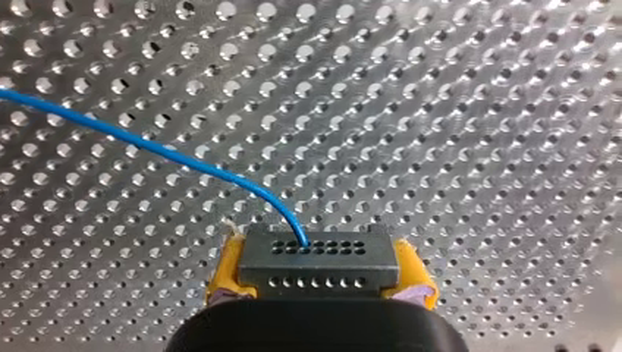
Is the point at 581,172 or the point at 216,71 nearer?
the point at 216,71

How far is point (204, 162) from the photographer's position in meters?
0.268

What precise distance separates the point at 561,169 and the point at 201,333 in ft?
0.875

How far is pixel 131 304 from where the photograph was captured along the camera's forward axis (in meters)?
0.333

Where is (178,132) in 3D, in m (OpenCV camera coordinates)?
(-0.078, -0.032, 0.258)

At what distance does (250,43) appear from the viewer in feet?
0.757

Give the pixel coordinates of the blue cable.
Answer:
(145, 145)

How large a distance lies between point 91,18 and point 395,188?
19.4 centimetres

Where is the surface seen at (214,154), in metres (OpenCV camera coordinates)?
(-0.059, -0.020, 0.266)

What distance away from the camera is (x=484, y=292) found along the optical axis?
34.0 cm

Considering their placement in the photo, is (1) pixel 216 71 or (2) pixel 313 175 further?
(2) pixel 313 175

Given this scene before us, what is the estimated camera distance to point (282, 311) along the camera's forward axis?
8.6 cm

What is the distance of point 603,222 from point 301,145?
0.706 feet

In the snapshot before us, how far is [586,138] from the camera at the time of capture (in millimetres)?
269

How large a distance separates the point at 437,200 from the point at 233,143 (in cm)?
13.6

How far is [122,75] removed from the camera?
23.9 centimetres

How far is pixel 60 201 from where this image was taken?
28.0 cm

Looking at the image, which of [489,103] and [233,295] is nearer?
[233,295]

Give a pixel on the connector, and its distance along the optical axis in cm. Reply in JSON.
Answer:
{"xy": [319, 264], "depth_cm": 12.1}
